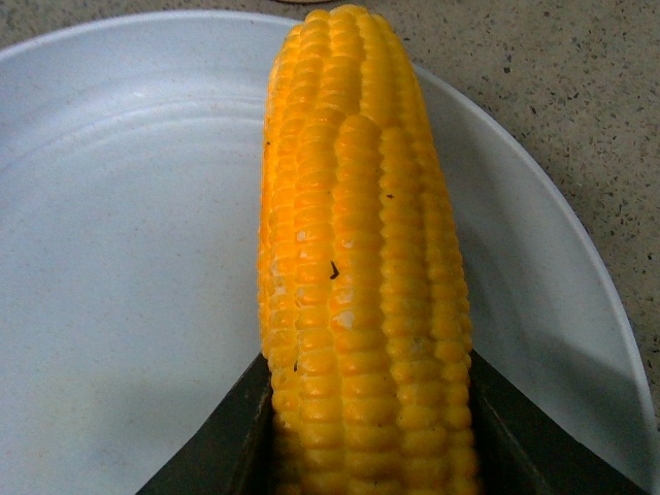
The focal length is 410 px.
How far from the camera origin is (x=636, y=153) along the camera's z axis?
0.505ft

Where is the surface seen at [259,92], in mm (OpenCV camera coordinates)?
(-23, -53, 135)

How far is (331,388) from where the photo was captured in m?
0.070

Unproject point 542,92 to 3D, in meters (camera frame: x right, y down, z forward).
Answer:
(0.084, -0.063, 0.161)

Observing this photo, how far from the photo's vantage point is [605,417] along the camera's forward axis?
99mm

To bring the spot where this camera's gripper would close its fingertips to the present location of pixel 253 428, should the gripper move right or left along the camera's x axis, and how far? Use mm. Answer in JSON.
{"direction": "left", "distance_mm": 21}

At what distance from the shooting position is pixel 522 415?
70mm

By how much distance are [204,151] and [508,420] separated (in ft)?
0.386

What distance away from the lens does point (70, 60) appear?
0.406 ft

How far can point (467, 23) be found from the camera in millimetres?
170

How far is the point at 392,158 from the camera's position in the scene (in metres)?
0.084

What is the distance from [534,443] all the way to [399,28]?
0.160 metres

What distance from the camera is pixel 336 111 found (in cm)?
8.7

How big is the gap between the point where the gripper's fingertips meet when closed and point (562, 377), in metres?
0.054

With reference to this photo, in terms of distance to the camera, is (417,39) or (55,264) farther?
(417,39)

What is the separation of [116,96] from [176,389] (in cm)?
9.4

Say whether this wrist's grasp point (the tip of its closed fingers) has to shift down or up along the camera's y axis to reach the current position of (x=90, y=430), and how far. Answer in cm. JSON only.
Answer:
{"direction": "down", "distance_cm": 2.6}

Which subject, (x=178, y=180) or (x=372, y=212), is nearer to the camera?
(x=372, y=212)

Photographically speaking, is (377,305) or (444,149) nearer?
(377,305)

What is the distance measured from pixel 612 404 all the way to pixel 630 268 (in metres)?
0.062

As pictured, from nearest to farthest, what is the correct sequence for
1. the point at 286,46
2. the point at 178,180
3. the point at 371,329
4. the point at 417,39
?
the point at 371,329 < the point at 286,46 < the point at 178,180 < the point at 417,39

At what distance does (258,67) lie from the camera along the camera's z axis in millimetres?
132

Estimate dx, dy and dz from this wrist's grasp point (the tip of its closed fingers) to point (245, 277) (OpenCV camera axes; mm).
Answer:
(-34, -15, 25)

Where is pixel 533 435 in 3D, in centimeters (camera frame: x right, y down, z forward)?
(3.3, 3.0, 6.6)

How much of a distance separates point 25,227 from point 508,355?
150 millimetres

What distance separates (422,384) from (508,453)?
1.8cm

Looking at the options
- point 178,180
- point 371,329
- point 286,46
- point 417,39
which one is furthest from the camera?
point 417,39
